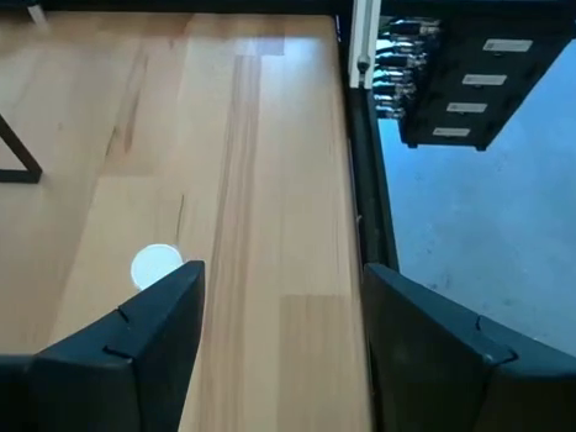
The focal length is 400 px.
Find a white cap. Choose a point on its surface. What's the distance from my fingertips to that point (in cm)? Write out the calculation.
Where the fingertips would meet: at (286, 283), depth ~ 11.0 cm
White cap: at (159, 258), depth ~ 20.5 cm
Forward = object depth - fingertip depth = 20.5 - 11.0 = 9.5 cm
Right of the fingertips ~ -5.6 cm
Down from the fingertips ~ 0.4 cm
Distance = sqrt(forward**2 + right**2 + down**2) = sqrt(9.5**2 + (-5.6)**2 + 0.4**2) = 11.0 cm
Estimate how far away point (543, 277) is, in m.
1.110
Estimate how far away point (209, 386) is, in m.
0.228
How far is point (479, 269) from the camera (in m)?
1.126
